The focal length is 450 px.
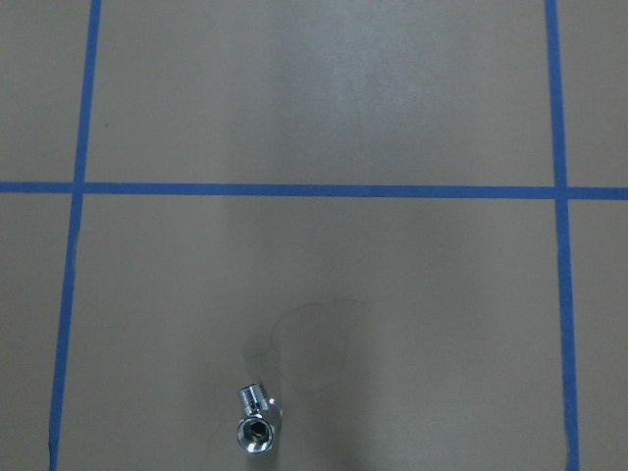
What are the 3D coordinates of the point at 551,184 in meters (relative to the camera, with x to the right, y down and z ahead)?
(0.190, -0.039, 0.361)

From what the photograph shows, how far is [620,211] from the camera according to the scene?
35.4cm

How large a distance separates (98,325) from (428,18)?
0.379m

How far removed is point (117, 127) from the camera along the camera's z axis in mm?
395

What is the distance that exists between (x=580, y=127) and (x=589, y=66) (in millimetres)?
53

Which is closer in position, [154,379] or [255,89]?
[154,379]

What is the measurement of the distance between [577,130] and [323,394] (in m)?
0.294

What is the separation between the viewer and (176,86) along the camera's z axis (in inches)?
15.56

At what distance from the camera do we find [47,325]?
0.378m

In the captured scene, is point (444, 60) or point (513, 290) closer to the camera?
point (513, 290)

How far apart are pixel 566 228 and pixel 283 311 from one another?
0.234 m

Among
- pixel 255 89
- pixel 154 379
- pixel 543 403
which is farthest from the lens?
pixel 255 89

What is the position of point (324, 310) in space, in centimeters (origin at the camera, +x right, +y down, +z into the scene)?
(0.8, 6.1, 36.2)

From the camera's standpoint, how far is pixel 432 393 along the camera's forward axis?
1.143 ft

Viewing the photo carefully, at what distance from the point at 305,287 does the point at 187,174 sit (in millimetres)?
139

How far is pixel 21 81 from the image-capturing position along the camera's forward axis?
408 millimetres

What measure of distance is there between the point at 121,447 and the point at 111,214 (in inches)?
7.50

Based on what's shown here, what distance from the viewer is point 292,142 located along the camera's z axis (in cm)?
38.1

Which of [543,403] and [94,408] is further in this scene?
[94,408]

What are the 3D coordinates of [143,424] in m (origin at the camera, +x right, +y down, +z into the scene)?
(-0.136, 0.153, 0.362)

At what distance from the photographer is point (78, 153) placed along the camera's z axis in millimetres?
395

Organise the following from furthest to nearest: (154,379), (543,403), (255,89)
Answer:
(255,89) > (154,379) > (543,403)

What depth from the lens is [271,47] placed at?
0.393m
